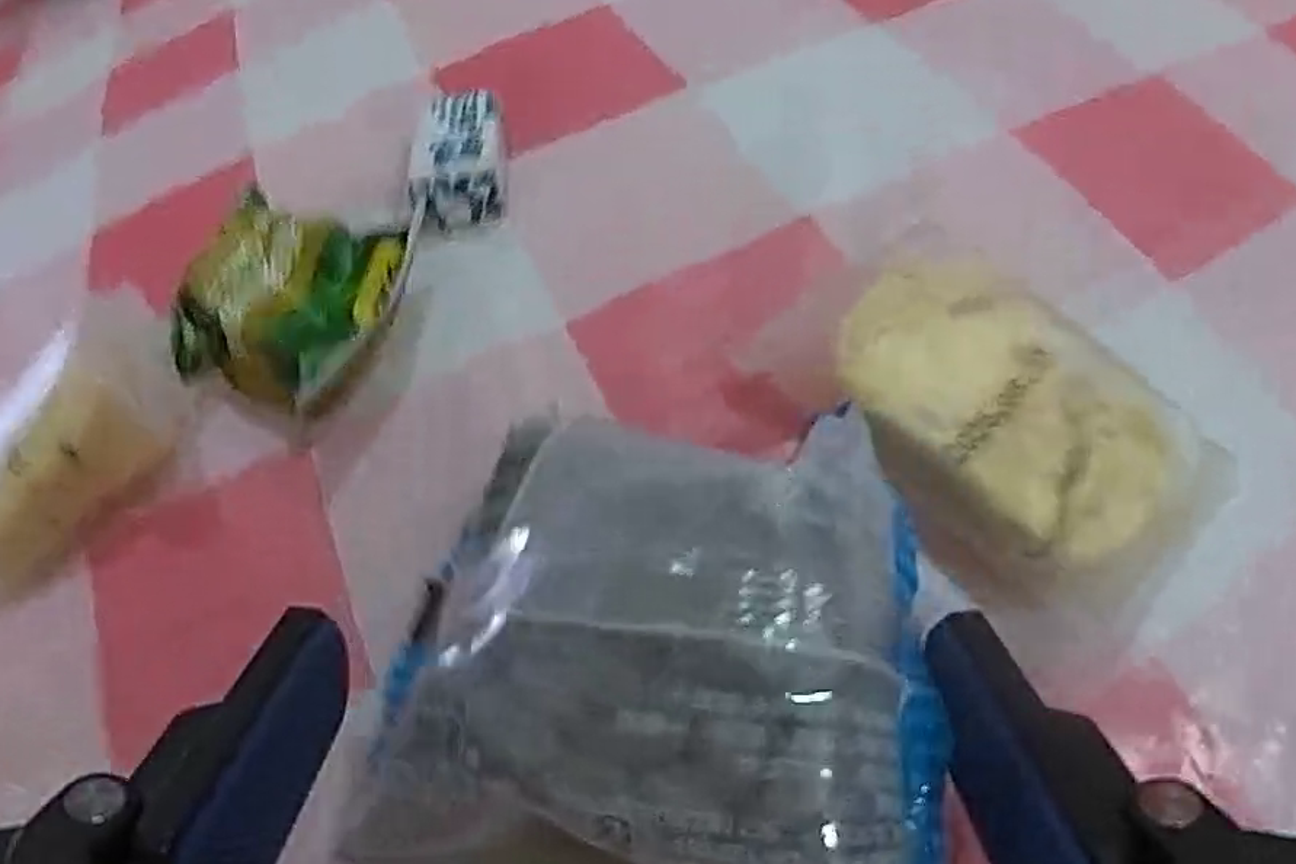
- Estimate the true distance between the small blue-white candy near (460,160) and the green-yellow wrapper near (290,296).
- 5.0cm
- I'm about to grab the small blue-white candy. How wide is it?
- 2.2cm
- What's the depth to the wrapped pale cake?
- 13.0cm
